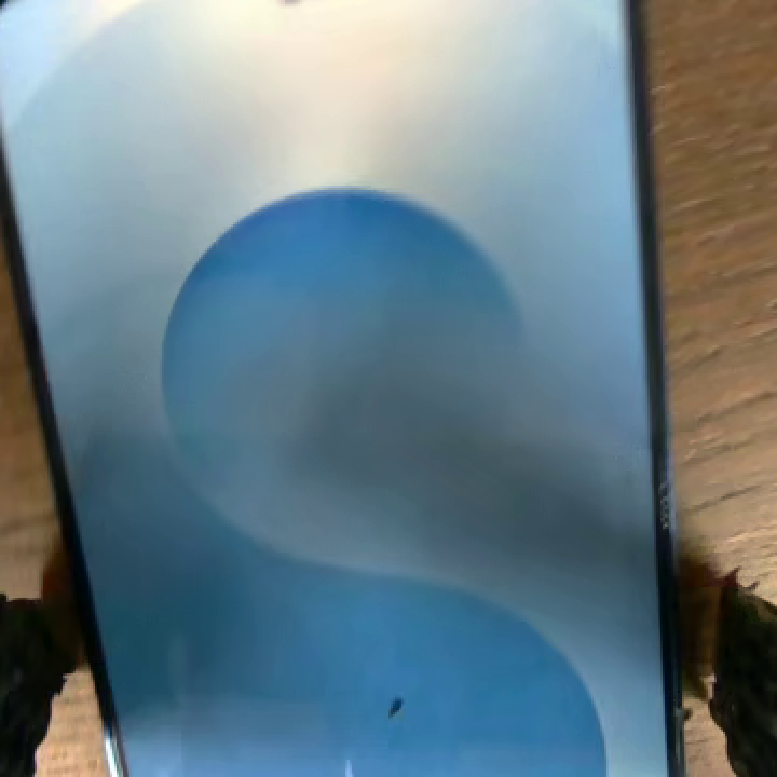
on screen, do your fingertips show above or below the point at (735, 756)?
above
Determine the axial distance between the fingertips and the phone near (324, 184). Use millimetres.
21
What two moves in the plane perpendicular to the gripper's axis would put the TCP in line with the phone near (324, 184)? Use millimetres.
left by 7 and up by 56
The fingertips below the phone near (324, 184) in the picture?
yes
